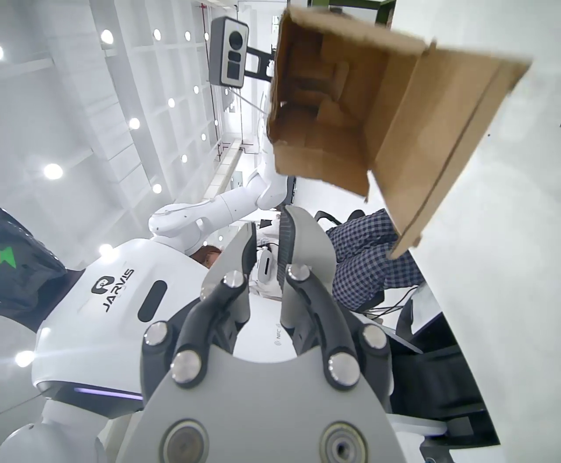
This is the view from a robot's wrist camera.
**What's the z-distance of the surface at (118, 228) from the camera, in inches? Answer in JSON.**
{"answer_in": 169.7}

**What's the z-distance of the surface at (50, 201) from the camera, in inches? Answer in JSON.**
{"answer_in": 125.2}

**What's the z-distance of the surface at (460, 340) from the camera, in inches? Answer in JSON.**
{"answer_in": 10.0}

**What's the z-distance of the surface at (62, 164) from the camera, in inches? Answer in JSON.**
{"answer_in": 129.3}

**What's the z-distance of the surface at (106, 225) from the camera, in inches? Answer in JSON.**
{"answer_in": 161.0}

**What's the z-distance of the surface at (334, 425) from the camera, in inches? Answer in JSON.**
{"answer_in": 1.9}

